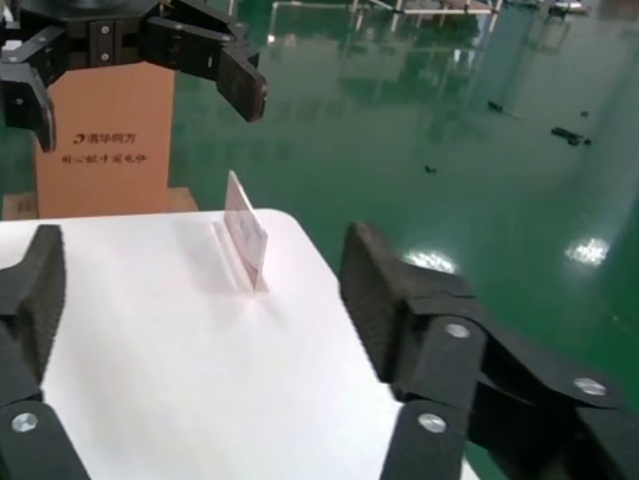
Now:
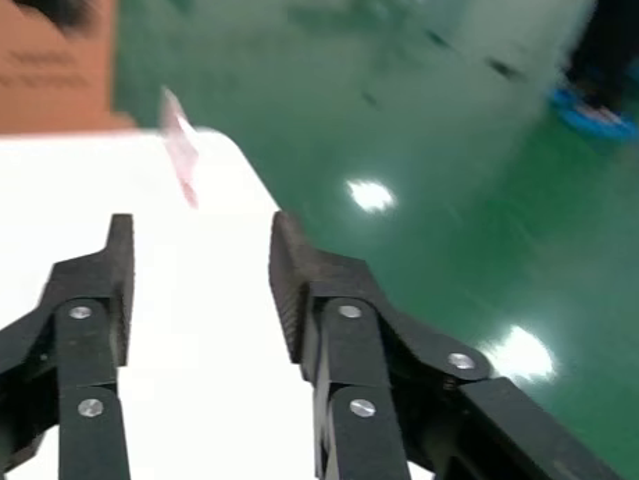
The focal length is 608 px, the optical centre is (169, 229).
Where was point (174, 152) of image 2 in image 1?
[237, 230]
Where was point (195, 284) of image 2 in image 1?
[262, 367]
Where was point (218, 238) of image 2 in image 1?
[284, 319]
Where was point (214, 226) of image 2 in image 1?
[280, 306]
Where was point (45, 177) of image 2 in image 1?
[109, 256]
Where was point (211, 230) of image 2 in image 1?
[277, 310]
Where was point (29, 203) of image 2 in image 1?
[95, 282]
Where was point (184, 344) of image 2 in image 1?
[253, 431]
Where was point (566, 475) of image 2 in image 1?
on the gripper
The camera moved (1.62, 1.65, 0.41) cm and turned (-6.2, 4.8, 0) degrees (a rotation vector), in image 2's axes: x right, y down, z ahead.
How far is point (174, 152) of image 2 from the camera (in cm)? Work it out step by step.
Same point in image 1: (237, 230)
Lens distortion: small
Corrected for the turn = (237, 230) rotated by (6.2, -4.8, 0) degrees = (186, 164)
Parallax in x = 186 - 174 = 12 px
Pixels from centre = 186 - 169 = 17 px
Depth = (focal length * move right - pixels from centre * move ahead) / parallax = (608 * 1.62 - 17 * 0.41) / 12 = (984.96 - 6.97) / 12 = 977.99 / 12 = 81.5 cm
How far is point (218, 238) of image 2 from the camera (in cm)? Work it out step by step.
Same point in image 1: (284, 319)
Lens distortion: small
Corrected for the turn = (284, 319) rotated by (6.2, -4.8, 0) degrees = (231, 252)
Parallax in y = 252 - 238 = 14 px
Pixels from centre = 252 - 229 = 23 px
Depth = (focal length * move down - pixels from centre * move ahead) / parallax = (608 * 1.65 - 23 * 0.41) / 14 = (1003.2 - 9.43) / 14 = 993.77 / 14 = 71.0 cm
